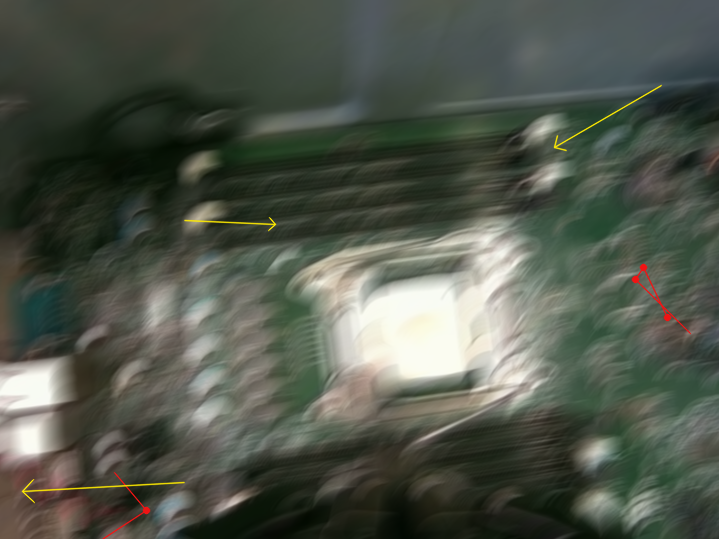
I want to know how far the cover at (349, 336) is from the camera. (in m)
about 0.187 meters
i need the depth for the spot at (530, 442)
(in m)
about 0.191 meters
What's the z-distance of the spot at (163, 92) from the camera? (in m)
about 0.152 meters
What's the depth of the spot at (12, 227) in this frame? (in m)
about 0.173 meters
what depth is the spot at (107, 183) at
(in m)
about 0.175 meters
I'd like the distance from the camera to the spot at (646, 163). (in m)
about 0.198 meters
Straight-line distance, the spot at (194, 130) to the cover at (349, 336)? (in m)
about 0.104 meters
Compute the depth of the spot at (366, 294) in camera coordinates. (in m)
about 0.187 meters
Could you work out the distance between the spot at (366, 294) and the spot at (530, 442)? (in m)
about 0.096 meters
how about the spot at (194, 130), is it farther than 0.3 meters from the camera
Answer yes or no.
no
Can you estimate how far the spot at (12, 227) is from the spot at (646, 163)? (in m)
about 0.269 meters
